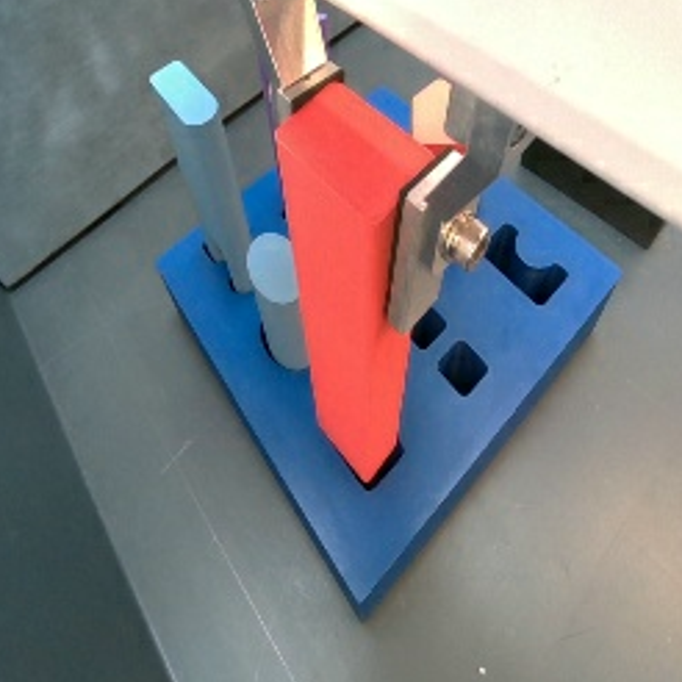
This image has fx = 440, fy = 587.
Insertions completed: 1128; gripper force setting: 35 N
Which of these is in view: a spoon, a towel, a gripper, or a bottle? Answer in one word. Gripper
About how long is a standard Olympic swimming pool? 50 metres
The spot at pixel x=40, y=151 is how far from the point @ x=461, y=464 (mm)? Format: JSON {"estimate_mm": 407}
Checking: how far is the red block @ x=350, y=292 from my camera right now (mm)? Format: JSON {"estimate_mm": 139}
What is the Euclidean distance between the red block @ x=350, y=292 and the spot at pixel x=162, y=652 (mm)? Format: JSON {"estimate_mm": 215}
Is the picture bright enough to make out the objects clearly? Yes, the scene is well lit, though the image is a little soft.
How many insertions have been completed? 1128 insertions
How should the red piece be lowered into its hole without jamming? Keep it upright, line its edges up with the hole, and lower it slowly without forcing it.
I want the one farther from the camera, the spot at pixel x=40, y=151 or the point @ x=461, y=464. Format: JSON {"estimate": "spot at pixel x=40, y=151"}
